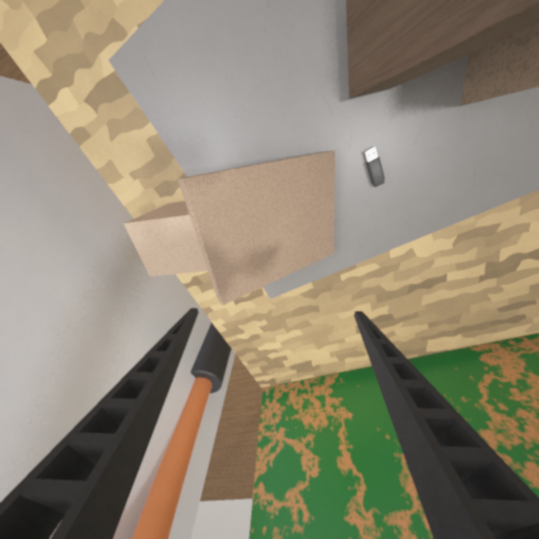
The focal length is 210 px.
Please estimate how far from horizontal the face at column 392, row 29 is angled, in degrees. 71°.
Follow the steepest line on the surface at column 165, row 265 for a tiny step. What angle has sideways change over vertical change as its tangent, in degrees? 90°.
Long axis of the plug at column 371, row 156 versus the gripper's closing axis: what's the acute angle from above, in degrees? 62°.
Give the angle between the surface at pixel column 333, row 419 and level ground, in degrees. 90°.
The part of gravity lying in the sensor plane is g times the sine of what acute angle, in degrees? 30°.
